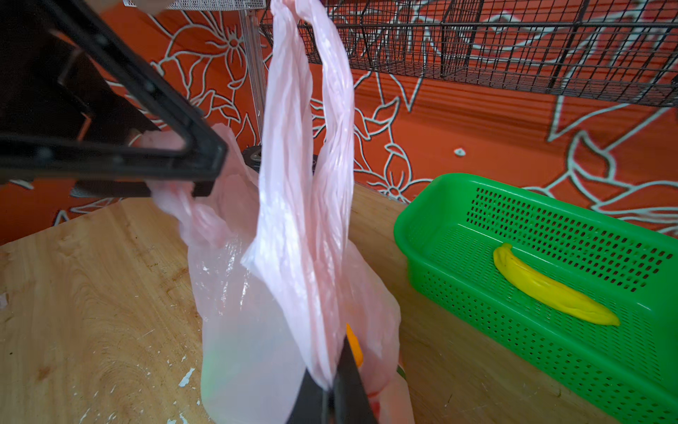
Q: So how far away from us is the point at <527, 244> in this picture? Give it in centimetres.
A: About 42.2 cm
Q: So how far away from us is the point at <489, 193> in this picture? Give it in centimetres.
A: About 43.9 cm
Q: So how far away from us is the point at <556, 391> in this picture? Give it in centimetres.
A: About 27.3 cm
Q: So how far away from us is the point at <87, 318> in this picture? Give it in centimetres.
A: About 34.3 cm
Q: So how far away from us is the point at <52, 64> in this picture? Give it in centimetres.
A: About 10.9 cm
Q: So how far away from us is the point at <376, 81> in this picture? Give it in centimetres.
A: About 52.0 cm
